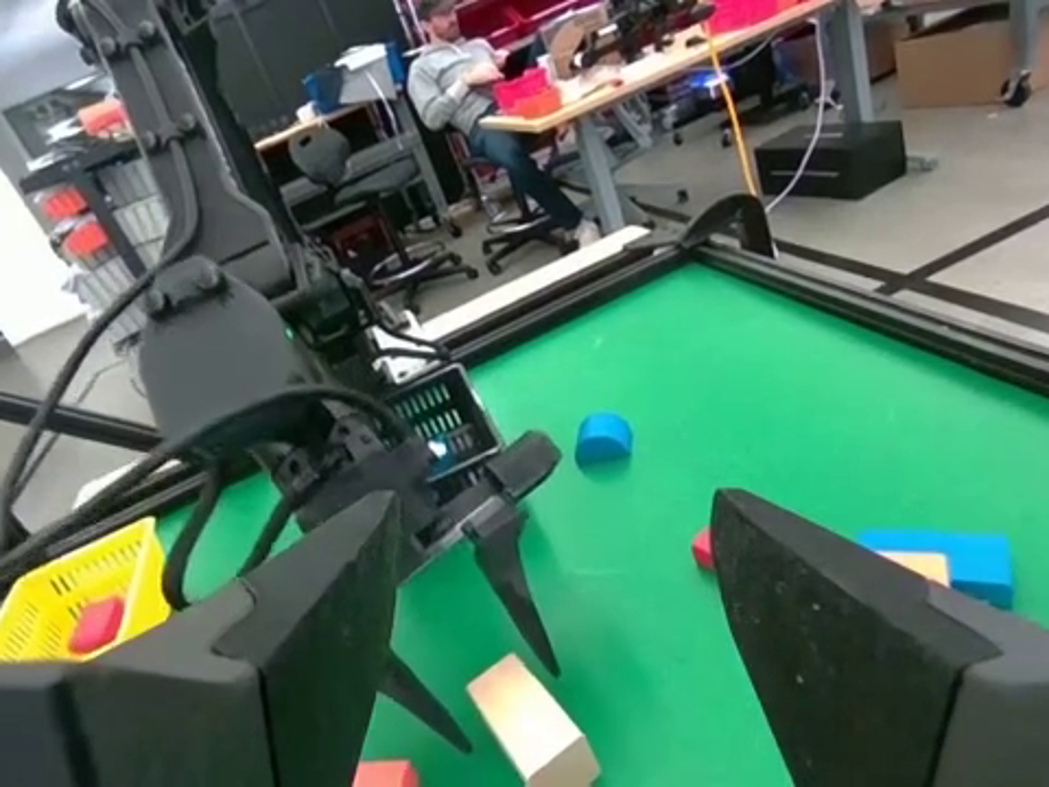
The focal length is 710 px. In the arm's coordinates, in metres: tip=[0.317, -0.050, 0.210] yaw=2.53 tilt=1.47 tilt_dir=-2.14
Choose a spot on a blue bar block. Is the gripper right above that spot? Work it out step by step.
Blue bar block: at (604, 433)
Where the gripper would land: below the image
Error right in the image ≈ -0.001 m
Error up in the image ≈ 0.322 m
Image right, in the arm's axes = (cos(yaw), sin(yaw)) = (cos(2.53), sin(2.53)) = (-0.819, 0.574)
Image up, in the arm's axes = (-sin(yaw), cos(yaw)) = (-0.574, -0.819)
Move = error right × image right + error up × image up = -0.001 × (-0.819, 0.574) + 0.322 × (-0.574, -0.819) = (-0.184, -0.264) m
New position = tip + move = (0.317, -0.050) + (-0.184, -0.264) = (0.133, -0.314) m
Distance to move = √((-0.184)² + (-0.264)²) = 0.322 m
Lined up (within 0.02 m)? 0.322 ≥ 0.02, so no
